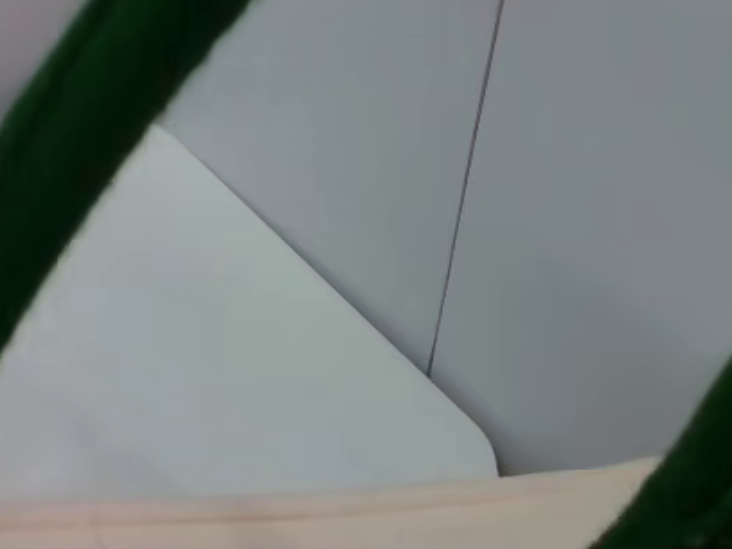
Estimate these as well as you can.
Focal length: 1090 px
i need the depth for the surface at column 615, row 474 41.9 cm, roughly.
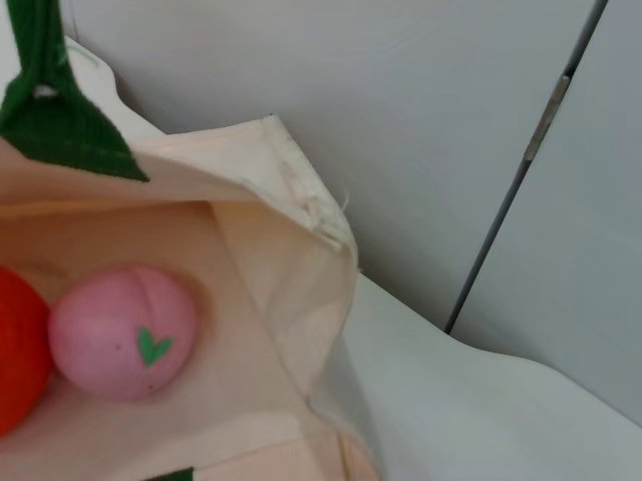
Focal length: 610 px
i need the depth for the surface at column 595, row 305 30.5 cm, roughly.
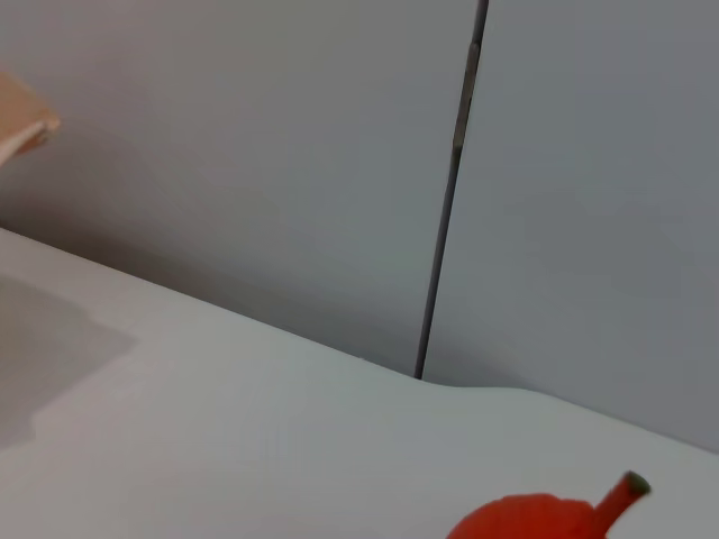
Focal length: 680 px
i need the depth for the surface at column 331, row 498 26.1 cm, roughly.
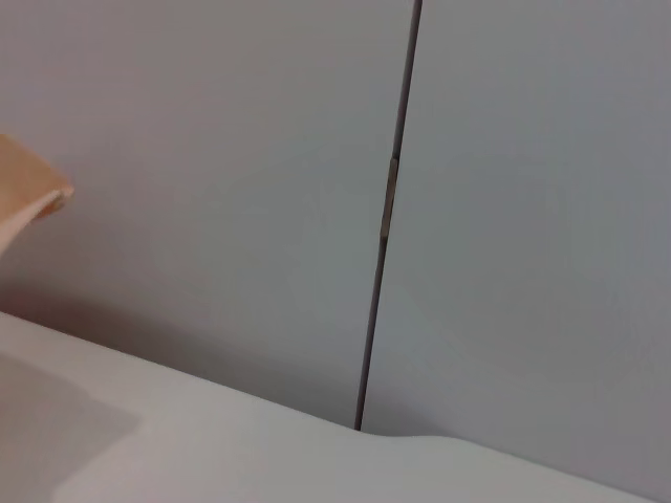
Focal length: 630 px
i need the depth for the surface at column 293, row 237 37.6 cm, roughly.
